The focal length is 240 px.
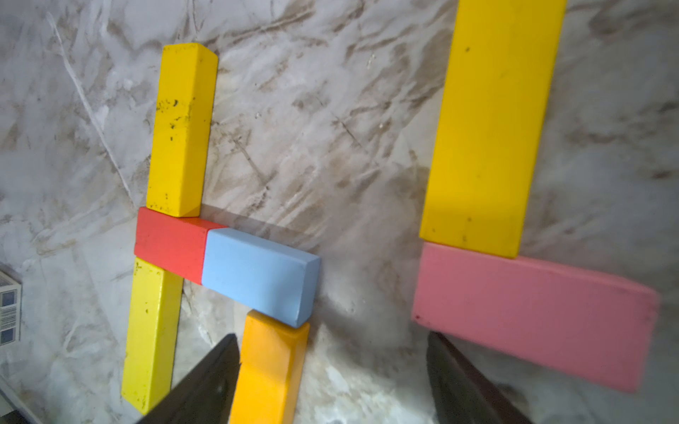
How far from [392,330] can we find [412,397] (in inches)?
1.04

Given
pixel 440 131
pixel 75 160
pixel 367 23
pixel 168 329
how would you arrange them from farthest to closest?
pixel 75 160, pixel 168 329, pixel 367 23, pixel 440 131

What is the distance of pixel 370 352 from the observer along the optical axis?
0.352 feet

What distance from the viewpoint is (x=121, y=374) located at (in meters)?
0.180

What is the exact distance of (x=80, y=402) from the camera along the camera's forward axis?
0.204m

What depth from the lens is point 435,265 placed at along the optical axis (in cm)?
8.3

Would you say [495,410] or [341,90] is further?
[341,90]

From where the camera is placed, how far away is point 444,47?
0.095 meters

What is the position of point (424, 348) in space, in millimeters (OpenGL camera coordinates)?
(37, -53, -99)

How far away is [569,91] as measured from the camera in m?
0.080

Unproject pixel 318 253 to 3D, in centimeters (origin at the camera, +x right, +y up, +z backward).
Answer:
(-0.8, -2.0, -11.7)

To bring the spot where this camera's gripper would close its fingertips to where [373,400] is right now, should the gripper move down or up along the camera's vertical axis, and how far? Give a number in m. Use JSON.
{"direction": "down", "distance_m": 0.029}

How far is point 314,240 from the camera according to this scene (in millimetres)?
117

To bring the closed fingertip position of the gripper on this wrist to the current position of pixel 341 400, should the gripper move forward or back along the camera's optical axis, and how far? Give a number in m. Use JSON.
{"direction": "forward", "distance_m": 0.018}

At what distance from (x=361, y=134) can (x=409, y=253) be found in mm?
53

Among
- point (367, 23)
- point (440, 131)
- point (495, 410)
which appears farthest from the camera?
point (367, 23)

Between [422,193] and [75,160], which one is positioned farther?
[75,160]

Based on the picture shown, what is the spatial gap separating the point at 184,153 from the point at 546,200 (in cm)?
16.6

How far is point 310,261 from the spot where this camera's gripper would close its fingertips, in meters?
0.033

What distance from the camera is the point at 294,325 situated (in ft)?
0.345

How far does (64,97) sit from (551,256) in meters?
0.354

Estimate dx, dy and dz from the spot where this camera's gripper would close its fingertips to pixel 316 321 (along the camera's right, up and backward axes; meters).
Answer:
(-0.010, 0.000, -0.022)

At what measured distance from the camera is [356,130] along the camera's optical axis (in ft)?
0.357

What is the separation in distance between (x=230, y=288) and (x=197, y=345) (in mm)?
62

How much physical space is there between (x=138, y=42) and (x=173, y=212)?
5.03 inches

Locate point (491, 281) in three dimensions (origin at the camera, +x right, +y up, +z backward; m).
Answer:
(0.051, -0.021, -0.077)

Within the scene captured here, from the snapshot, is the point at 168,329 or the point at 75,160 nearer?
the point at 168,329
